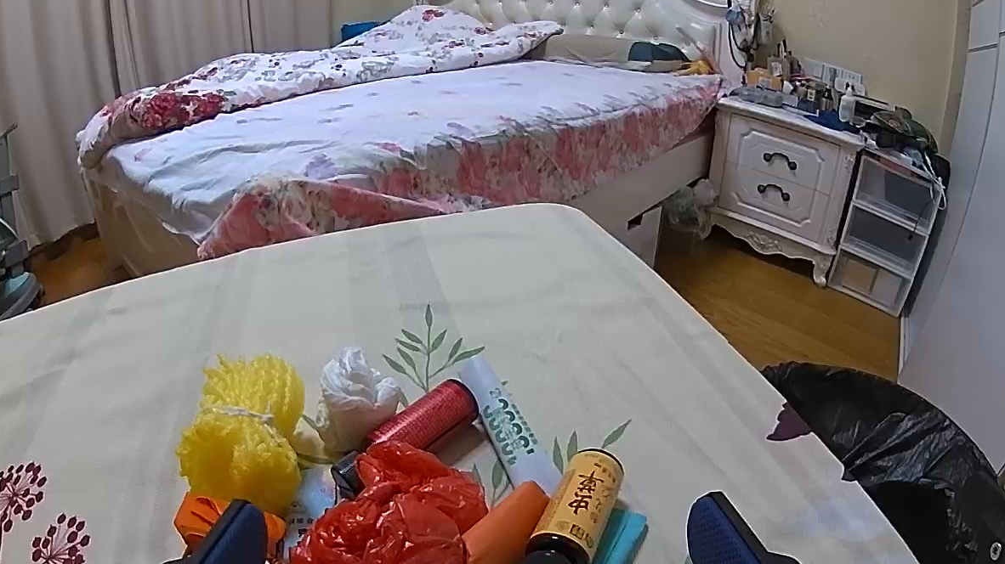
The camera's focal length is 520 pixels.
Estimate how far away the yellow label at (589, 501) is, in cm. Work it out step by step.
Actual span ≈ 2.2 cm
Endpoints: (557, 487), (610, 511)
Apparent span = √((610 − 557)² + (511 − 487)²) = 58 px
Depth = focal length × actual span ÷ apparent span = 520 × 2.2 ÷ 58 = 19.7 cm
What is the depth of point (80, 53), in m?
1.690
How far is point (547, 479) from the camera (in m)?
0.216
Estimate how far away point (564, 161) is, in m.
1.011
